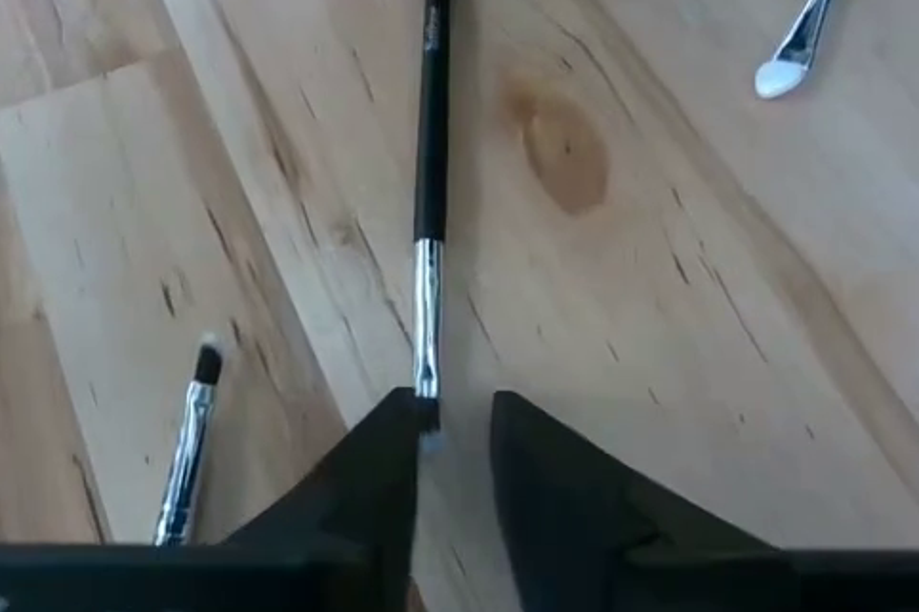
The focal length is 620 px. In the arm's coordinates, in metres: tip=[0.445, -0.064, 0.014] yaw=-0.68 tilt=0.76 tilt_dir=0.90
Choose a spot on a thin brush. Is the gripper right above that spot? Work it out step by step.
Thin brush: at (172, 529)
Spot straight below the gripper: (464, 425)
Offset right in the image ≈ -0.050 m
Offset up in the image ≈ -0.018 m
Image right, in the arm's axes = (cos(yaw), sin(yaw)) = (cos(-0.68), sin(-0.68)) = (0.778, -0.629)
Image up, in the arm's axes = (-sin(yaw), cos(yaw)) = (0.629, 0.778)
Move = offset right × image right + offset up × image up = -0.050 × (0.778, -0.629) + (-0.018) × (0.629, 0.778) = (-0.050, 0.017) m
New position = tip + move = (0.445, -0.064) + (-0.050, 0.017) = (0.395, -0.047) m
Length of the move = √((-0.050)² + 0.017²) = 0.053 m
Lined up (within 0.02 m)? 0.053 ≥ 0.02, so no
